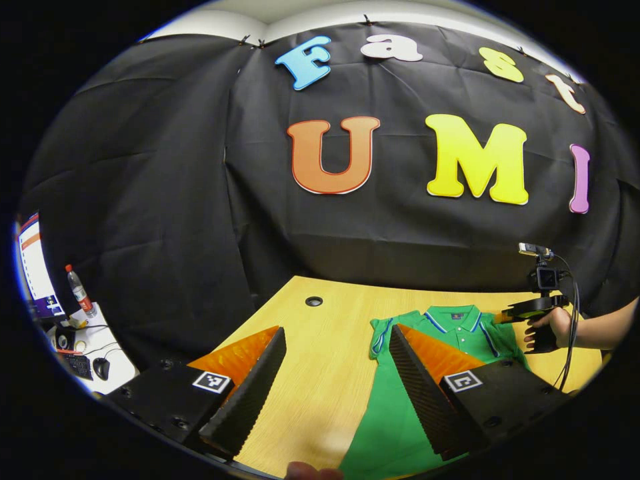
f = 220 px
Where in the image do you see the shirt, and how far from the camera (in mm)? Answer 'unknown' if you can't see it.
(449, 333), 402mm
Nearer to camera: the spot at (283, 385), or the spot at (359, 100)?
the spot at (283, 385)
worktop visible? True or false?
true
Give me the direct distance from the spot at (171, 153) to the spot at (227, 230).
roughly 376mm
